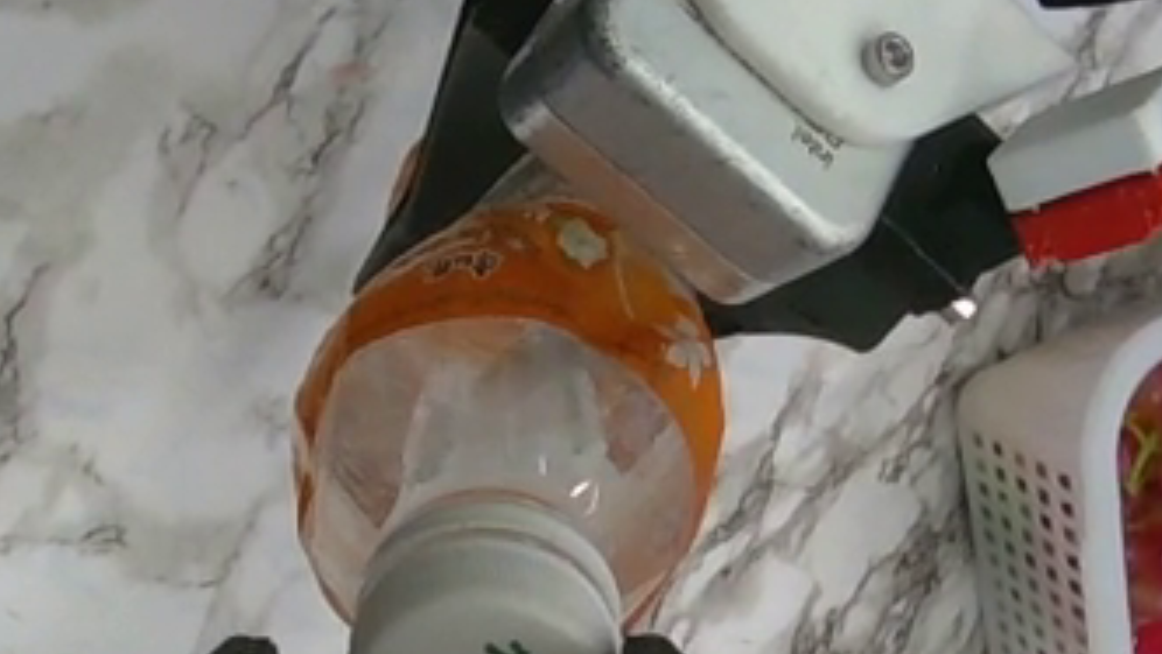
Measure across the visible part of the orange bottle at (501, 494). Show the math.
Physical size: about 5.6 cm
Endpoints: (299, 412), (678, 566)
Size in pixels = sqrt((678 - 299)^2 + (566 - 412)^2) = 409 px
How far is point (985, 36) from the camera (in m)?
0.157
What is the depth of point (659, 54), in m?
0.144
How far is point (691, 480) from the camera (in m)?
0.190
